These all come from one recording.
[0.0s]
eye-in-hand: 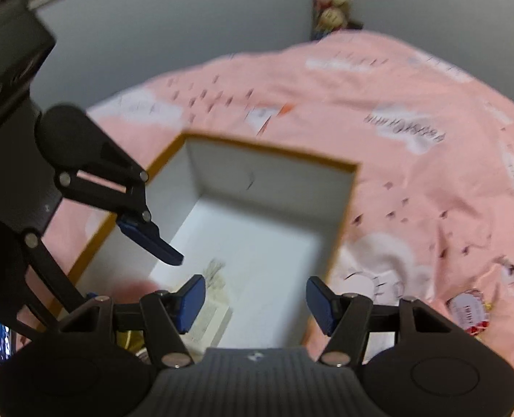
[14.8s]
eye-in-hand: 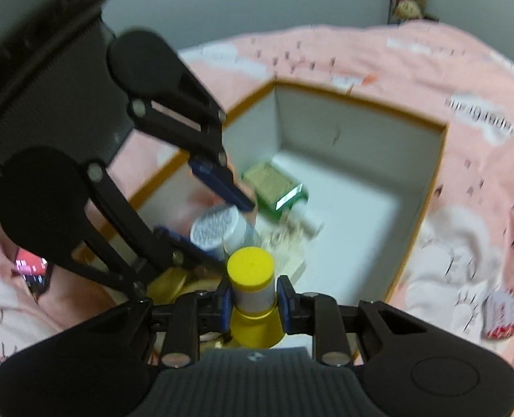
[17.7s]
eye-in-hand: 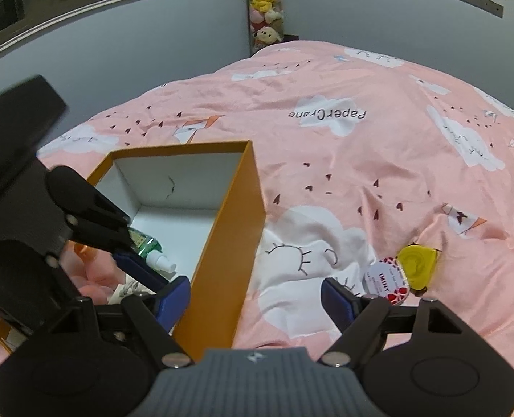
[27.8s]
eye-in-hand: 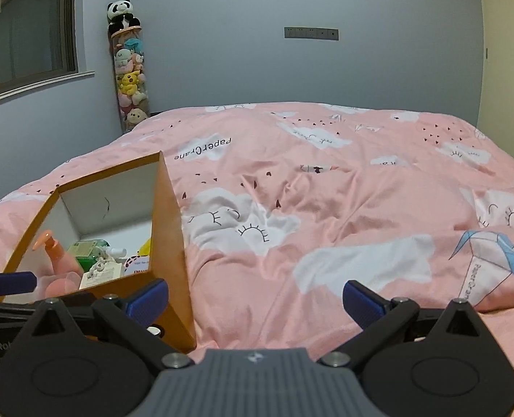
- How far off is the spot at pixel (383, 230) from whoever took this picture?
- 32.7 centimeters
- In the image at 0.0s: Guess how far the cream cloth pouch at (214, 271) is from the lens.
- 31.8 centimeters
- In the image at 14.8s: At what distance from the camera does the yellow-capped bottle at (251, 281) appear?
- 11.1 centimeters
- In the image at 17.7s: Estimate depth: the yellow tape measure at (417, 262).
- 27.9 centimeters
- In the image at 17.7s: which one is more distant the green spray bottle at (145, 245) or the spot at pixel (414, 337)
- the green spray bottle at (145, 245)
